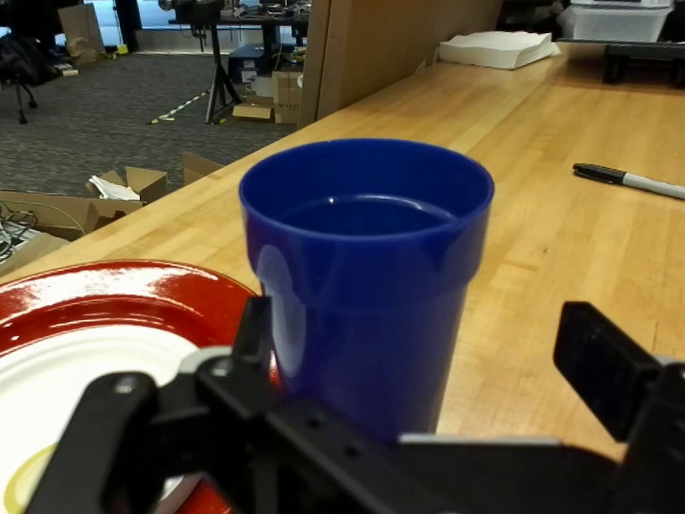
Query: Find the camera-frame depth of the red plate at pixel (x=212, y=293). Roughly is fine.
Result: Maybe 34 cm.
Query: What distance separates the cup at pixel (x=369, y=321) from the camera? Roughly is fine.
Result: Around 17 cm.
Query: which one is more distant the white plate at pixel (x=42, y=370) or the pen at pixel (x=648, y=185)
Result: The pen.
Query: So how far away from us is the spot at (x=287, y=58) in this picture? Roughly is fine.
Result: 464 cm from the camera.
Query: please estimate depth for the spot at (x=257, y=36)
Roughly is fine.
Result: It's 489 cm away.
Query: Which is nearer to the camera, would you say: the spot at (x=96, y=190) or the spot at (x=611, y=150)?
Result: Closer: the spot at (x=611, y=150)
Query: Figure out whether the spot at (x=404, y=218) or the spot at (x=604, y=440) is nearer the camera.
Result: The spot at (x=404, y=218).
